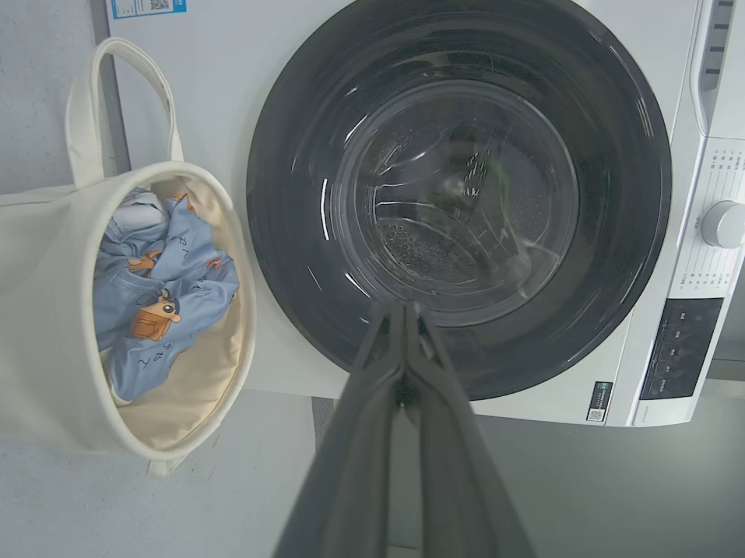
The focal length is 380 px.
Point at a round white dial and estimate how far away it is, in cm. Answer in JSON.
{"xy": [726, 223], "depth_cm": 43.7}
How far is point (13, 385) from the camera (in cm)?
32.3
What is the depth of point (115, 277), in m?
0.371
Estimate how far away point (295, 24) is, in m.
0.447
